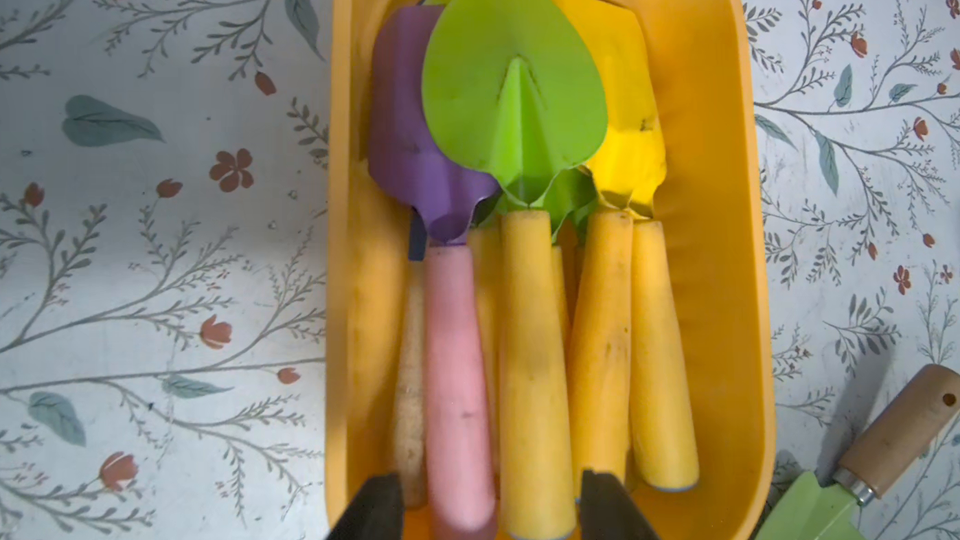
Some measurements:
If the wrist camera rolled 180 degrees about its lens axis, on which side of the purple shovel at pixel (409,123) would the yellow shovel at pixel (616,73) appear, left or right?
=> left
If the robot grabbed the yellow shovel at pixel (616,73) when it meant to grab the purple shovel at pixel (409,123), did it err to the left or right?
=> right
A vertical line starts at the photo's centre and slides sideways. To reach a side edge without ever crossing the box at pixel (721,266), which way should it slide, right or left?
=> left
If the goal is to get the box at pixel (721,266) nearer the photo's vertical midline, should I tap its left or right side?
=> right
